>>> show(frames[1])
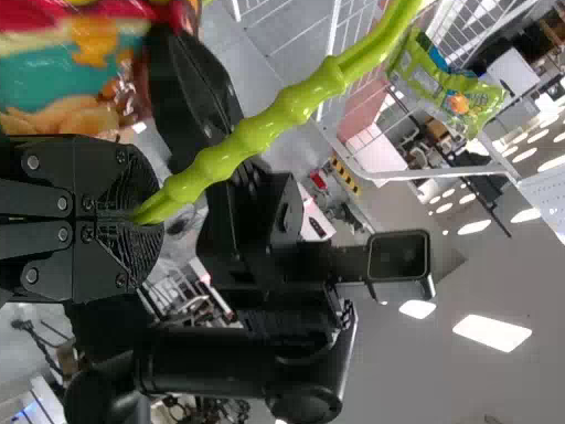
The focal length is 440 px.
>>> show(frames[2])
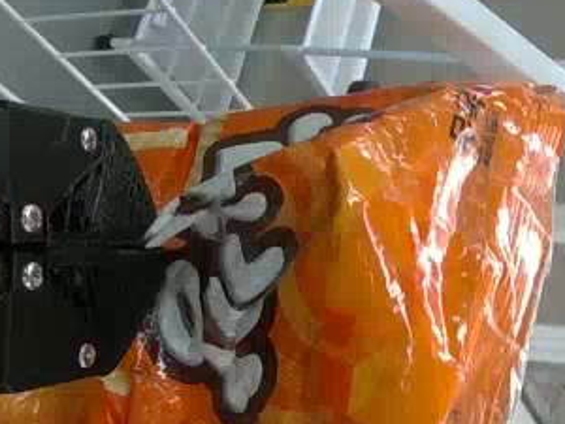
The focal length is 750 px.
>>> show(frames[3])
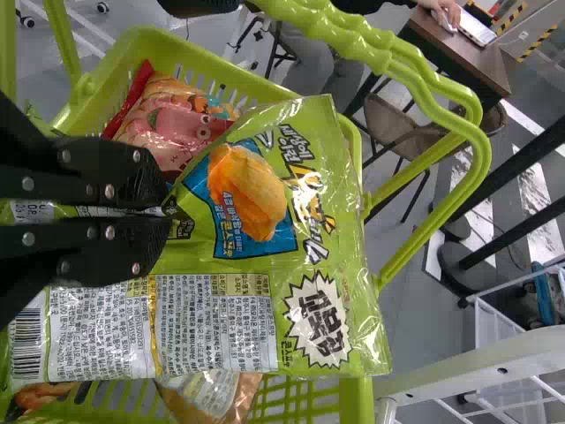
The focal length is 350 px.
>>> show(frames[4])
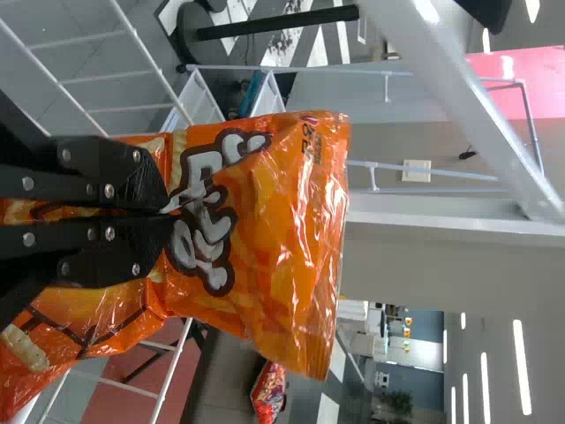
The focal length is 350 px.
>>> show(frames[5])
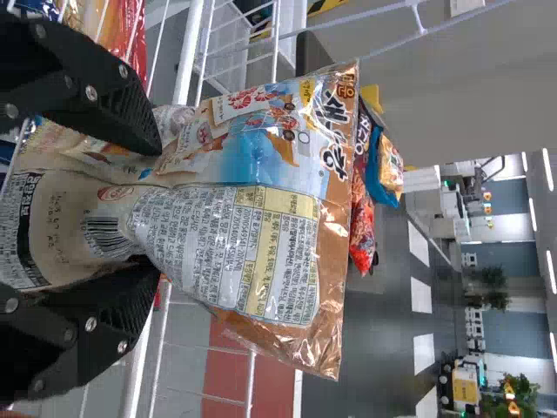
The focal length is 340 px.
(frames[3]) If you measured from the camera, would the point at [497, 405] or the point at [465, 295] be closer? the point at [497, 405]
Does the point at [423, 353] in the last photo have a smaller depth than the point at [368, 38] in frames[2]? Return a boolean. false
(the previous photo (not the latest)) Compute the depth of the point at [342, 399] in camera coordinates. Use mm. approximately 6451 millimeters
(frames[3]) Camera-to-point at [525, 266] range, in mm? approximately 2338 millimeters
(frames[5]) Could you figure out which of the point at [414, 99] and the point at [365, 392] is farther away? the point at [365, 392]
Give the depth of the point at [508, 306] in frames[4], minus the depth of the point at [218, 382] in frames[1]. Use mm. 1255 millimeters
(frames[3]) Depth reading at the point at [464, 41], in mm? approximately 1053 millimeters
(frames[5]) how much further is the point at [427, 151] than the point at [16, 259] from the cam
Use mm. approximately 1678 millimeters
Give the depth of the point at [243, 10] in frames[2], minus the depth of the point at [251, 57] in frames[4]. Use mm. -450 millimeters
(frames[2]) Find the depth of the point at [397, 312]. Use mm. approximately 138 millimeters
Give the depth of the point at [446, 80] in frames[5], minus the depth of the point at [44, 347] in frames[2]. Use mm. 1197 millimeters
